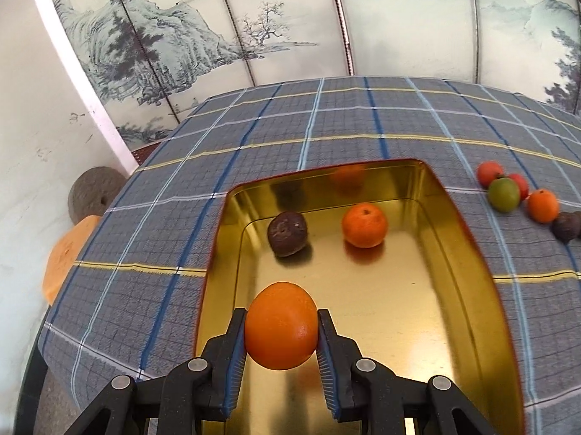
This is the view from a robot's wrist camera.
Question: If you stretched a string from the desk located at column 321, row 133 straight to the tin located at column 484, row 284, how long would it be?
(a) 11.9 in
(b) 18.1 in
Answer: a

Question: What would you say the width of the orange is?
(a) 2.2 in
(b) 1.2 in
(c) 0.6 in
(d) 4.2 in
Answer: b

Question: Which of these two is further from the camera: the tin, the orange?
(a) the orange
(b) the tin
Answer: b

